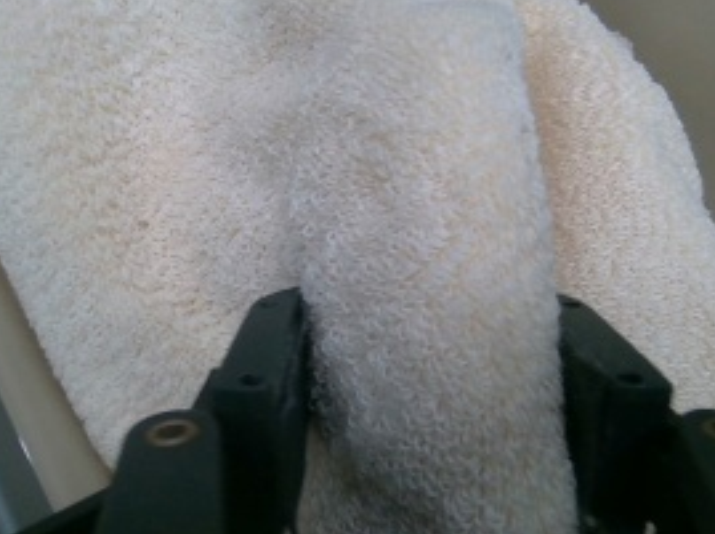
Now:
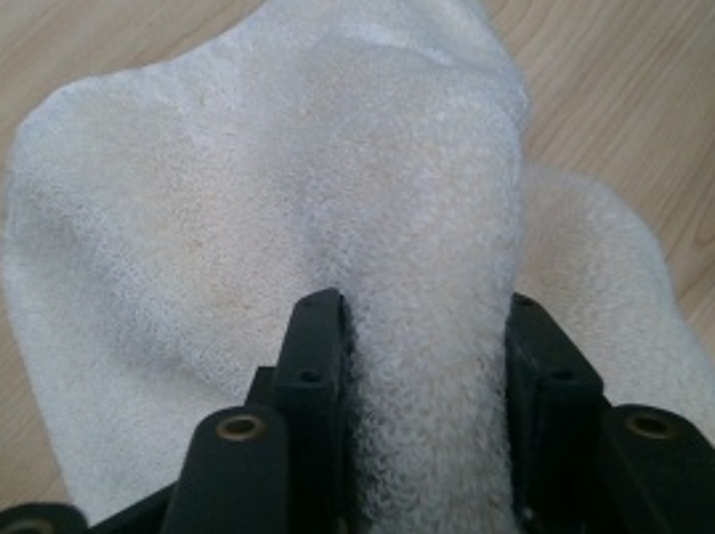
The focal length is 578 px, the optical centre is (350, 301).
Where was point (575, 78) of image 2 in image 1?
out of view
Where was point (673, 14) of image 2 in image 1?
out of view
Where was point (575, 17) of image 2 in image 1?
out of view
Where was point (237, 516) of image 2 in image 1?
on the gripper
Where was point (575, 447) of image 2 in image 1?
on the gripper
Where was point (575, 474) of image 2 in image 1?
on the gripper
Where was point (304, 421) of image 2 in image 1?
on the gripper
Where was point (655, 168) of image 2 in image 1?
out of view
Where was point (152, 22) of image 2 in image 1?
out of view
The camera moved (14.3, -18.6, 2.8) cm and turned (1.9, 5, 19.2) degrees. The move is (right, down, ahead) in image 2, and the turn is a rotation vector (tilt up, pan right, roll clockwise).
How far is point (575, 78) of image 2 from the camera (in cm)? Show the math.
In image 1: out of view, so can't triangulate
Depth by eye ≈ 24.8 cm
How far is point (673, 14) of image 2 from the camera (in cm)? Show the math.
In image 1: out of view, so can't triangulate
Depth by eye ≈ 25.9 cm
